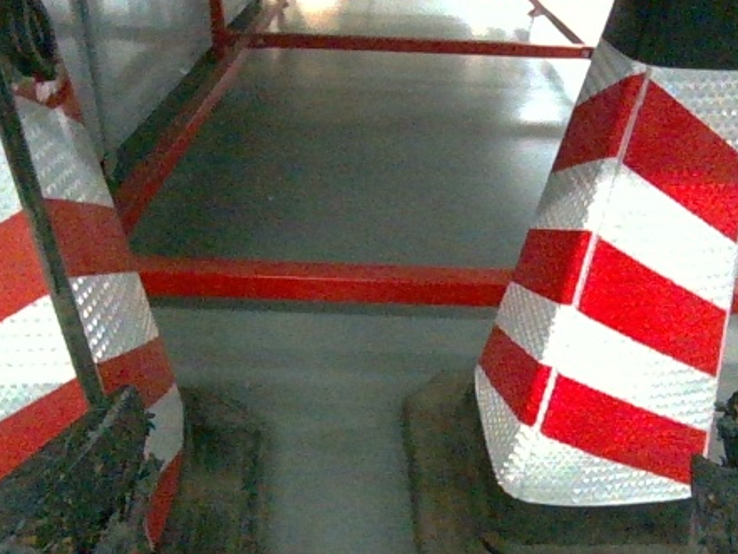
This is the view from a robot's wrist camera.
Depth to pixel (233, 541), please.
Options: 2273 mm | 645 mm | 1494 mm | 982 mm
645 mm
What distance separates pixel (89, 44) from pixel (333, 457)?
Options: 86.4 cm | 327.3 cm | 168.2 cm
86.4 cm
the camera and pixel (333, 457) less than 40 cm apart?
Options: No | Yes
No
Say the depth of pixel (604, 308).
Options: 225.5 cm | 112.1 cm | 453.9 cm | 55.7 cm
55.7 cm
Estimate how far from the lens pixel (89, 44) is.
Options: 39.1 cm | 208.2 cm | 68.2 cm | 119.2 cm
119.2 cm
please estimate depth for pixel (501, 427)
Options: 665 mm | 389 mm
665 mm
